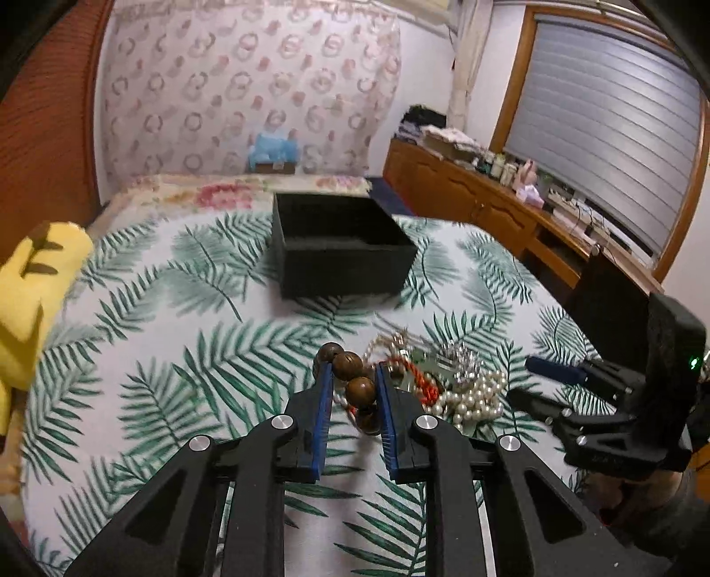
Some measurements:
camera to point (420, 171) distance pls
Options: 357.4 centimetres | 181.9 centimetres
181.9 centimetres

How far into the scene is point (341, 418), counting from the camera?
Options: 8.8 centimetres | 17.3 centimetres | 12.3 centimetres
17.3 centimetres

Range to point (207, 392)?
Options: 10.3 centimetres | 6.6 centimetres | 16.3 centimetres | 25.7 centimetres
16.3 centimetres

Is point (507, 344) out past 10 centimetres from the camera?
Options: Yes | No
Yes

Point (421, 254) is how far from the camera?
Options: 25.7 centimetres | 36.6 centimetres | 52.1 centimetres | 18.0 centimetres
36.6 centimetres

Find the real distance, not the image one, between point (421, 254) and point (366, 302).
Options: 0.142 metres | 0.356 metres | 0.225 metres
0.142 metres

